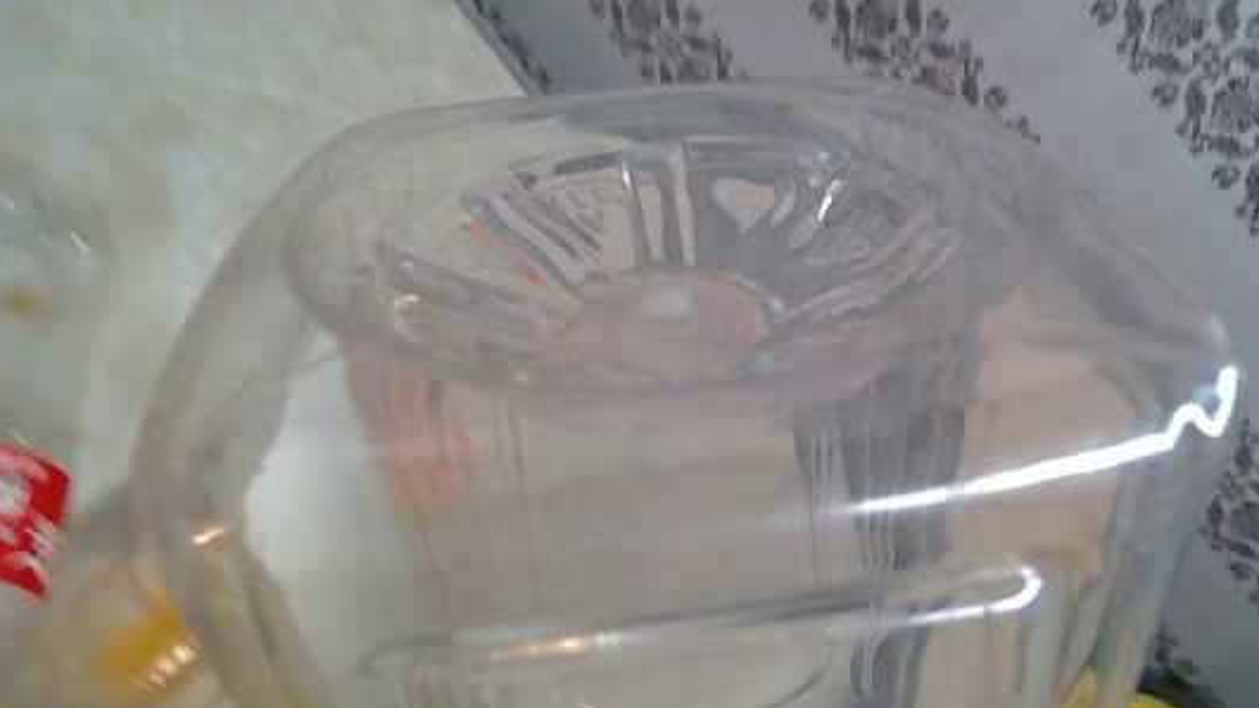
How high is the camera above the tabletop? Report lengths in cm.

Approx. 41.1 cm.

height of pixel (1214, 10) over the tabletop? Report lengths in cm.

Approx. 35.4 cm.

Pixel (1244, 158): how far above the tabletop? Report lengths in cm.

Approx. 32.3 cm.

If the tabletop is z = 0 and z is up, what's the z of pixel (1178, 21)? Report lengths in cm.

Approx. 33.7 cm.

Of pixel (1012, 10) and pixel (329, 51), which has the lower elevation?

Pixel (329, 51).

